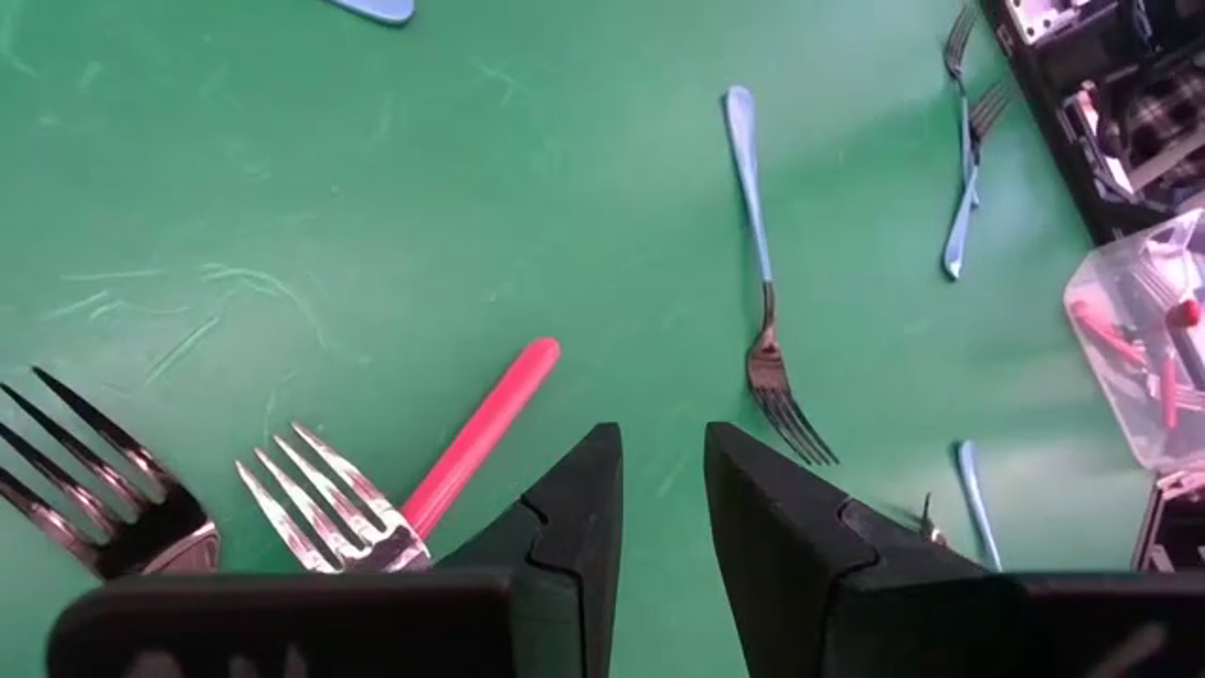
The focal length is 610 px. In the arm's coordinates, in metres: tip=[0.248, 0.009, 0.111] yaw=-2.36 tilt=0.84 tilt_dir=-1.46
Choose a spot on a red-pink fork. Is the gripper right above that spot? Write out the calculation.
Red-pink fork: at (481, 443)
Spot straight below the gripper: (458, 477)
Error right in the image: about 0.007 m
Error up in the image: about 0.011 m
Image right, in the arm's axes = (cos(yaw), sin(yaw)) = (cos(-2.36), sin(-2.36)) = (-0.710, -0.704)
Image up, in the arm's axes = (-sin(yaw), cos(yaw)) = (0.704, -0.710)
Move = error right * image right + error up * image up = 0.007 * (-0.710, -0.704) + 0.011 * (0.704, -0.710) = (0.003, -0.013) m
Target = tip + move = (0.248, 0.009) + (0.003, -0.013) = (0.251, -0.004) m
Distance to move = sqrt(0.003^2 + (-0.013)^2) = 0.013 m
Lined up (within 0.02 m)? 0.013 < 0.02, so yes
